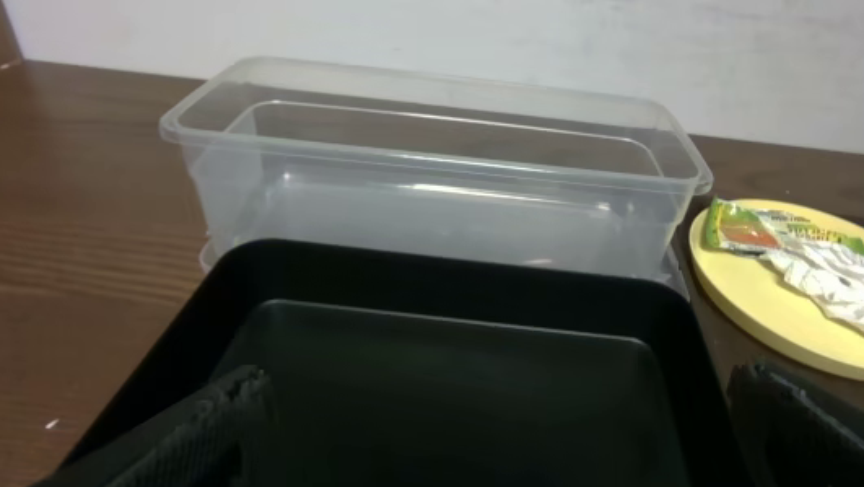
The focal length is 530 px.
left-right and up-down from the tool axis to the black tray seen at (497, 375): left: 0.1 cm / down: 14.5 cm
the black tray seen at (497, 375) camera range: 29.7 cm
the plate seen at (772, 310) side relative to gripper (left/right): right
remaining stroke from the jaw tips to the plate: 22.5 cm
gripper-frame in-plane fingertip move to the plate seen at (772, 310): right: 19.0 cm / down: 15.6 cm
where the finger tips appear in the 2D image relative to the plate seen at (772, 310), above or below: below
